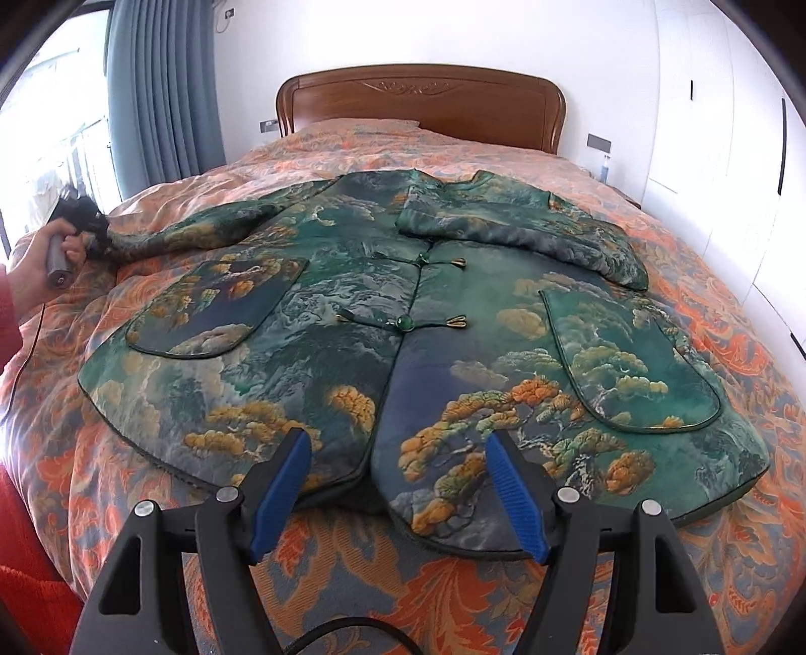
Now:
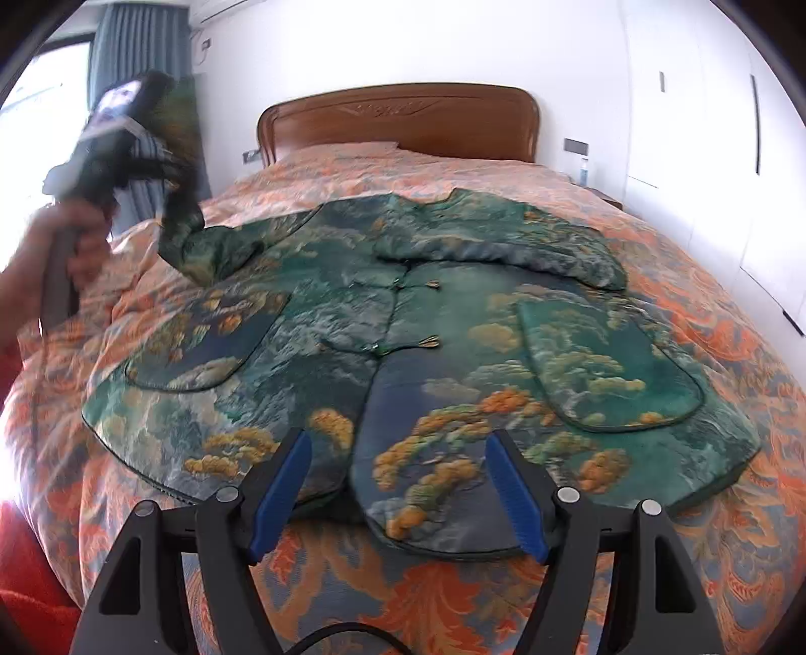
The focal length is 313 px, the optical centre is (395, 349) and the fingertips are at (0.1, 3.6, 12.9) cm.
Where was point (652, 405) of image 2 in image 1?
[675, 410]
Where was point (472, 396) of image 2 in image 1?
[501, 383]
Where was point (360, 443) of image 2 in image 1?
[383, 426]
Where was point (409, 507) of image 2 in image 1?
[436, 500]
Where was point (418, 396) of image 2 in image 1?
[445, 378]
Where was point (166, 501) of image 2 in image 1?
[163, 478]
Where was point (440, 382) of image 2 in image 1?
[468, 365]
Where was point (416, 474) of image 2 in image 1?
[445, 464]
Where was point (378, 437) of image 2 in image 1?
[401, 420]
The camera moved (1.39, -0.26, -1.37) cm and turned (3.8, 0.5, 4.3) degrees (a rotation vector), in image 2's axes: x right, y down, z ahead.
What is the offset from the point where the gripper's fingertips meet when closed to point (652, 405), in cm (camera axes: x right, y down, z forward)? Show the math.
Same point in image 1: (675, 410)
Lens distortion: too large to triangulate
Depth ≈ 15.8 cm
Right of the camera ≈ 17.7 cm
Down from the camera ≈ 3.9 cm
Offset = (right, down, depth) - fingertips = (17.7, 3.9, 15.8) - (0.1, 3.6, 12.9) = (17.6, 0.3, 2.9) cm
If I closed now, would that point be between the fingertips? no
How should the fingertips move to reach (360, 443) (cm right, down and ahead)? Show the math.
Same point in image 1: (383, 426)
Lens distortion: small
Without the rotation = (383, 426) rotated by (-3.8, -0.5, -4.3) degrees = (387, 449)
Shift in x = 387 - 360 = 27 px
Pixels from centre = 387 - 395 = -8 px
Depth = (focal length × move right - pixels from centre × move ahead) / shift = (313 × 1.39 - (-8) × (-1.37)) / 27 = (435.07 - 10.96) / 27 = 424.11 / 27 = 15.7 cm
Right of the camera ≈ -1.8 cm
Down from the camera ≈ 4.9 cm
Offset = (right, down, depth) - fingertips = (-1.8, 4.9, 15.7) - (0.1, 3.6, 12.9) = (-1.9, 1.3, 2.8) cm
If I closed now, would that point be between the fingertips? no
